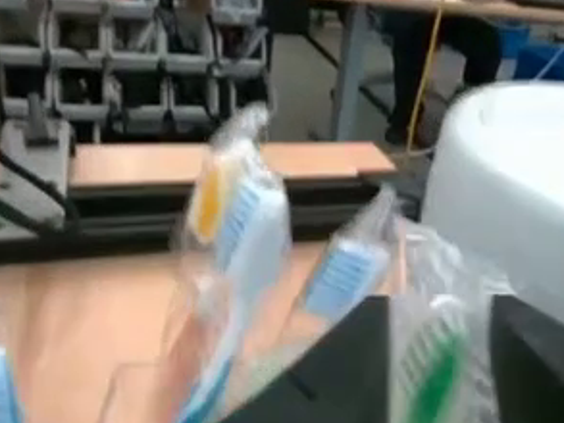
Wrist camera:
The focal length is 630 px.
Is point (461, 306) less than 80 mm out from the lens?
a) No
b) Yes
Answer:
a) No
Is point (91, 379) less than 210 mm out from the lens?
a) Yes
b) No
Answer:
b) No
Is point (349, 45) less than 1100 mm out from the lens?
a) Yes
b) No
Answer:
b) No
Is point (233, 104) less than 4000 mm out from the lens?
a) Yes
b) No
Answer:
a) Yes
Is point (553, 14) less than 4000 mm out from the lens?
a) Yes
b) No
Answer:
a) Yes
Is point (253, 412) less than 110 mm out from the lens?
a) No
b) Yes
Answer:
b) Yes
